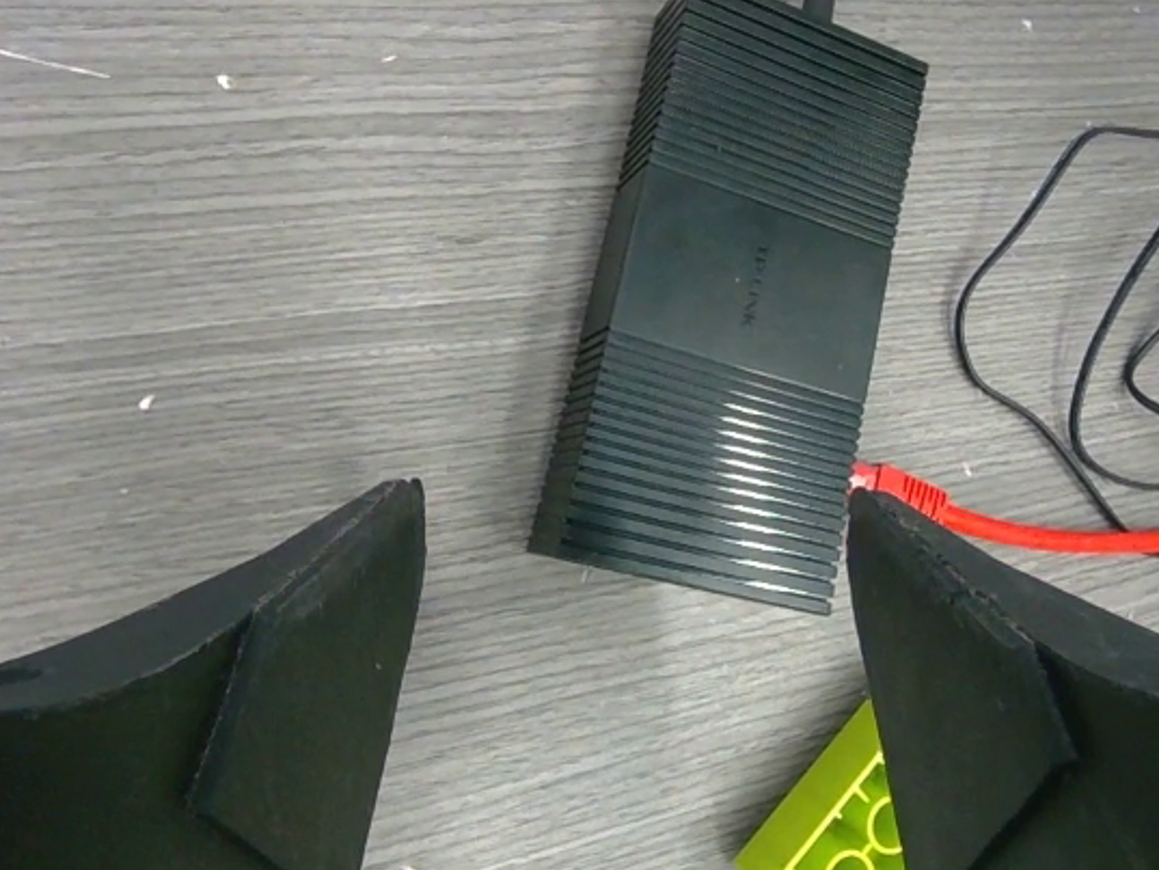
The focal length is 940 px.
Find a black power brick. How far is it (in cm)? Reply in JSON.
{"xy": [728, 335], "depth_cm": 20.7}
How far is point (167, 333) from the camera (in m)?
0.20
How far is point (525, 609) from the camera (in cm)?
21.5
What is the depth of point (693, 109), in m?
0.21
